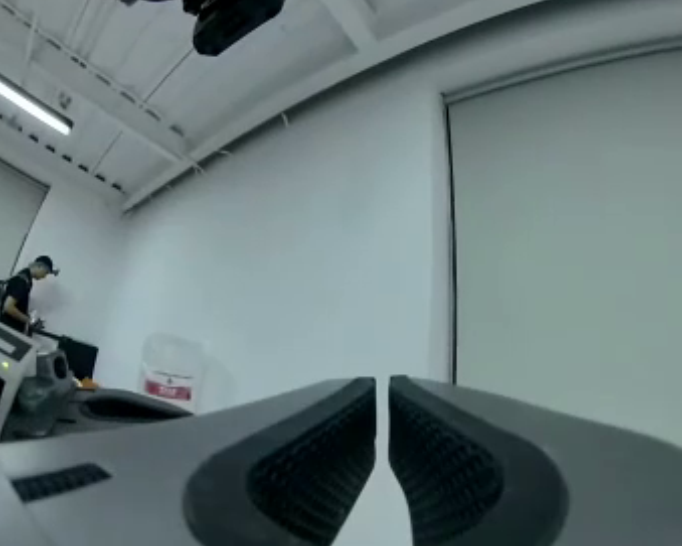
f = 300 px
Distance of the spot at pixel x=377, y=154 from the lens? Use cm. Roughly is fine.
121 cm
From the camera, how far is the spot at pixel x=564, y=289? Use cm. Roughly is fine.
78 cm
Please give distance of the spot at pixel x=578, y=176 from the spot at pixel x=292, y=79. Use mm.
1550 mm
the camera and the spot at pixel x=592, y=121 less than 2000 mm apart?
Yep
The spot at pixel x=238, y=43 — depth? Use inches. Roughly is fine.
56 in
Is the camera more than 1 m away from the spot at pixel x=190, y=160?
Yep
